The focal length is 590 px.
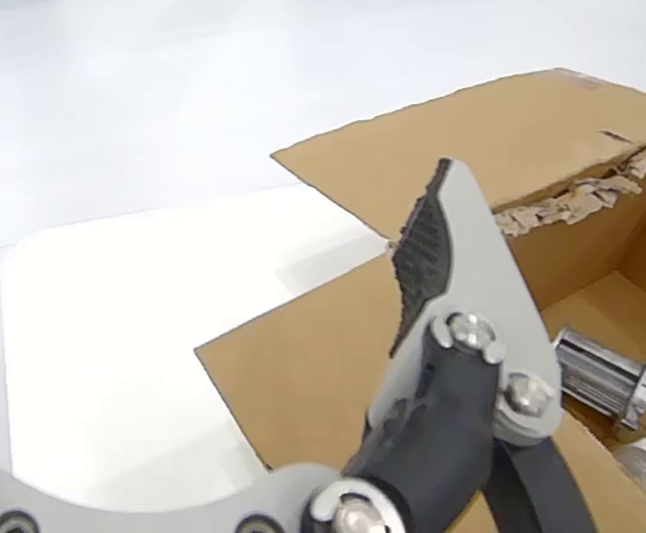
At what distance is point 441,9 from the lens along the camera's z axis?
2.532m

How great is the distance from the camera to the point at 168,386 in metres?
0.444

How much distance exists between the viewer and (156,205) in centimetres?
144.2

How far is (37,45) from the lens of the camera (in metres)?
1.884

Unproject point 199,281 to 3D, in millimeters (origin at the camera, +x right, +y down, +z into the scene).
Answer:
(-103, 15, 515)

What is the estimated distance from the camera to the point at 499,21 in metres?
2.505

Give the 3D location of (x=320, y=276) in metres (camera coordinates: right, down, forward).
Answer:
(-0.003, 0.008, 0.550)

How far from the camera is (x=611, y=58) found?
2.398m

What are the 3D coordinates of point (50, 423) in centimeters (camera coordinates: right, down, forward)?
(-18.2, 11.2, 39.7)

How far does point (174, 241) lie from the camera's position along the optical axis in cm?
53.9

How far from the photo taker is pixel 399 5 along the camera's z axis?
250.4 cm

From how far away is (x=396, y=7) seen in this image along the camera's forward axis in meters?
2.484

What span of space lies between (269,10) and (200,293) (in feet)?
6.950

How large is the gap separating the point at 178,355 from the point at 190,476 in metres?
0.089
